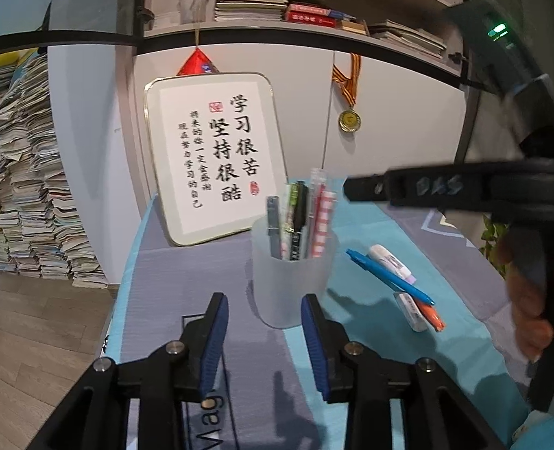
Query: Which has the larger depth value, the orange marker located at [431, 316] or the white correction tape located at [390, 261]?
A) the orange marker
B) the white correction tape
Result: B
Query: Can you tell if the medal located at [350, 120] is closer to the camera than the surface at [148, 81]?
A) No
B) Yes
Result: A
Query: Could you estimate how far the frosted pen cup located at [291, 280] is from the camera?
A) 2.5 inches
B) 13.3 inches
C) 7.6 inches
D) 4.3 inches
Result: C
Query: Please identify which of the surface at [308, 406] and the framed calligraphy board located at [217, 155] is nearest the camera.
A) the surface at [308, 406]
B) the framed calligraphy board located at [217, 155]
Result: A
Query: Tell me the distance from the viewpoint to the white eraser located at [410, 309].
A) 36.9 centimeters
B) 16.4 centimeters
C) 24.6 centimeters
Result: C
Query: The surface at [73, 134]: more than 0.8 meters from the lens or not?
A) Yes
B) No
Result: B
